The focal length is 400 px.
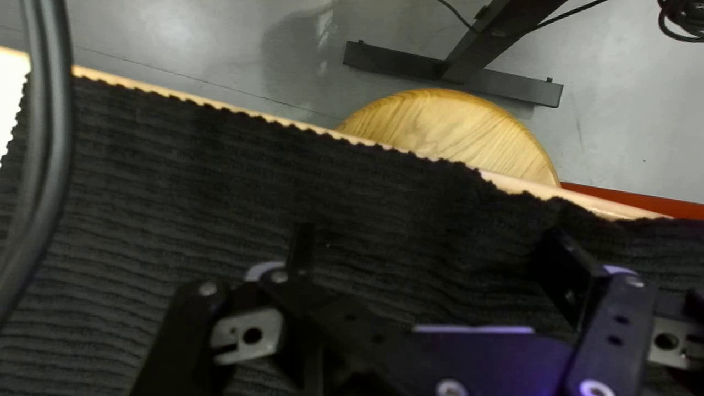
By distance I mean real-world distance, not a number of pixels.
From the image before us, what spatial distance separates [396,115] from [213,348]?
17.45 inches

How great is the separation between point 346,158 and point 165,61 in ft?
4.059

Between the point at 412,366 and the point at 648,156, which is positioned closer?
the point at 412,366

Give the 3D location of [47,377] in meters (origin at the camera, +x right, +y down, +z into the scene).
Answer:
(-0.128, 0.076, 0.170)

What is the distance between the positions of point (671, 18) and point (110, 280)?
0.556 meters

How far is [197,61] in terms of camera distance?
1.203m

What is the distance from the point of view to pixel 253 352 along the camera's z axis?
11.3 cm

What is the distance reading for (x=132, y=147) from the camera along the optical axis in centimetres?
17.0

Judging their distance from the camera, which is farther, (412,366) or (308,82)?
(308,82)

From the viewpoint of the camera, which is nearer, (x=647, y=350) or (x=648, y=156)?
(x=647, y=350)

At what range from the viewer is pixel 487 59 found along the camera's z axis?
0.839 metres

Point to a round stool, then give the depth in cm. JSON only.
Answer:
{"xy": [451, 132], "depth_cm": 50.2}

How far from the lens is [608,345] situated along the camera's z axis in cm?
8.3

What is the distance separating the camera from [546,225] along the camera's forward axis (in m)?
0.157

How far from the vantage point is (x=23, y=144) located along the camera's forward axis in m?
0.177

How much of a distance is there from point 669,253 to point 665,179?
1.308 meters

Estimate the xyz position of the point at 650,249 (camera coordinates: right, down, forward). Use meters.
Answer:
(0.115, 0.020, 0.156)

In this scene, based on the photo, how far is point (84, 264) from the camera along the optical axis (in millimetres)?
172
